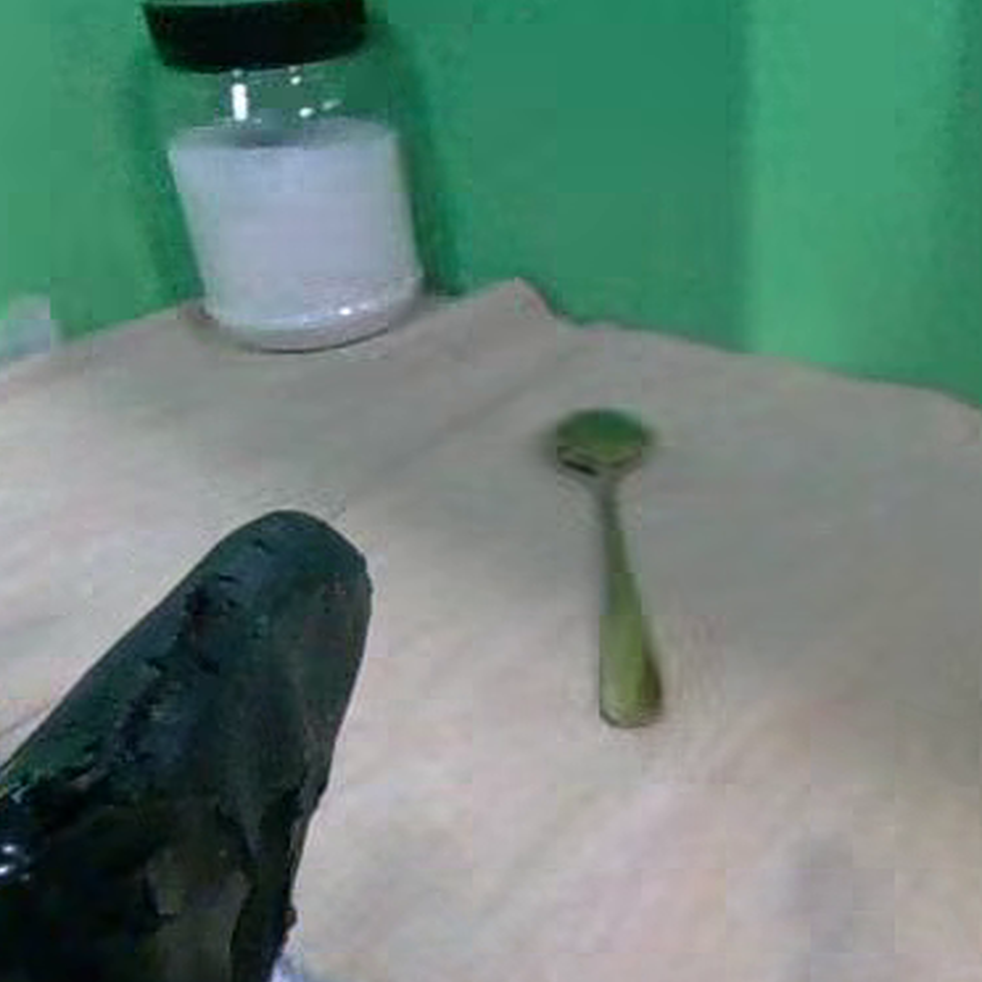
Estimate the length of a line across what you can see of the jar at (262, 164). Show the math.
Real size: about 10.0 cm
Endpoints: (176, 182), (396, 138)
Size in pixels = sqrt((396 - 176)^2 + (182 - 138)^2) = 224 px
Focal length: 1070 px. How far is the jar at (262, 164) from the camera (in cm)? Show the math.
Depth = focal length * real size / size in pixels = 1070 * 10.0 / 224 = 47.8 cm
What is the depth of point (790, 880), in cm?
23.5
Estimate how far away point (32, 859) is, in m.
0.057
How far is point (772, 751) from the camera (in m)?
0.270
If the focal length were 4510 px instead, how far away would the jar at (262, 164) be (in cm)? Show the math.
Depth = focal length * real size / size in pixels = 4510 * 10.0 / 224 = 201.3 cm
